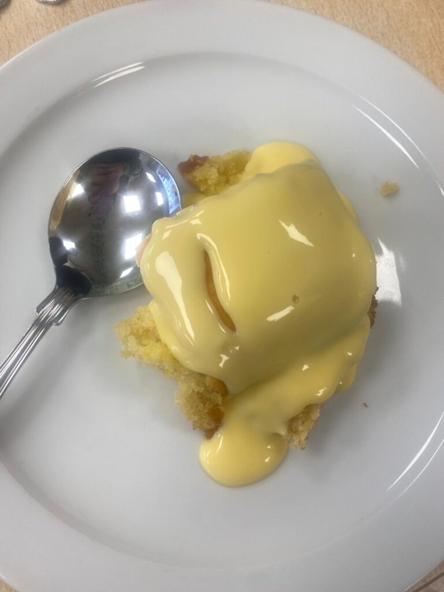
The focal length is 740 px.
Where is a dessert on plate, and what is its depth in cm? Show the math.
Location: (255, 303)
Edges: (236, 483), (274, 142)
Size in pixels = √((274 − 236)² + (483 − 142)²) = 343 px
Physical size ≈ 13.0 cm
Distance from the camera = focal length × physical size / size in pixels = 740 × 13.0 / 343 = 28.0 cm
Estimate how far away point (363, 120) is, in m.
0.328
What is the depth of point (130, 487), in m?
0.303
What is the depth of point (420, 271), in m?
0.321
